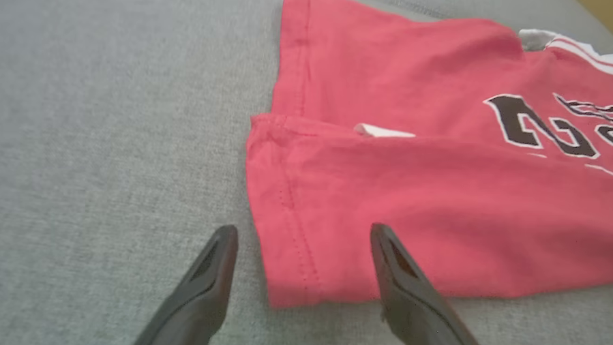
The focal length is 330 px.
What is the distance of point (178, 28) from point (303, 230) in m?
0.166

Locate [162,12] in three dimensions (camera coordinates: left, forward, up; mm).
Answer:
(95, 229, 105)

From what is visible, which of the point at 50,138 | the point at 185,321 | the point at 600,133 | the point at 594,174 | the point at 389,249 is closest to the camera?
the point at 185,321

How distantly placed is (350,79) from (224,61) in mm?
73

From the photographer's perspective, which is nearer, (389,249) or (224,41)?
(389,249)

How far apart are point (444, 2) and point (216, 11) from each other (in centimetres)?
41.4

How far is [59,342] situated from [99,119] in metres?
0.097

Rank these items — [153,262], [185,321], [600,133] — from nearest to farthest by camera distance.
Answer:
[185,321] → [153,262] → [600,133]

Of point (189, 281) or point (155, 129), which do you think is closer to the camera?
point (189, 281)

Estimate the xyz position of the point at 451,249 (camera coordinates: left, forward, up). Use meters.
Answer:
(-0.061, 0.138, -0.032)

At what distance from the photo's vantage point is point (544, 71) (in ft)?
0.868

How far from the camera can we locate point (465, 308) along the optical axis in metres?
0.132

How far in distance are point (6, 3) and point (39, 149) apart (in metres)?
0.147

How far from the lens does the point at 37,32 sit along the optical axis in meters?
0.190

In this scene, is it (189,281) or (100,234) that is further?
(100,234)

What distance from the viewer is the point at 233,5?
0.840ft

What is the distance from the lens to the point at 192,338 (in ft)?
0.214

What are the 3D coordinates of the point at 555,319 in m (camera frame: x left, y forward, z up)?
(-0.107, 0.135, -0.063)

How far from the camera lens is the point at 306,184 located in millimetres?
140

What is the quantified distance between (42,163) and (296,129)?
0.105 meters

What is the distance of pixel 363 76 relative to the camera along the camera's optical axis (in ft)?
0.688

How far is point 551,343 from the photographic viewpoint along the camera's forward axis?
127 millimetres

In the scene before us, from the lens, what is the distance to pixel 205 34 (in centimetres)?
21.7
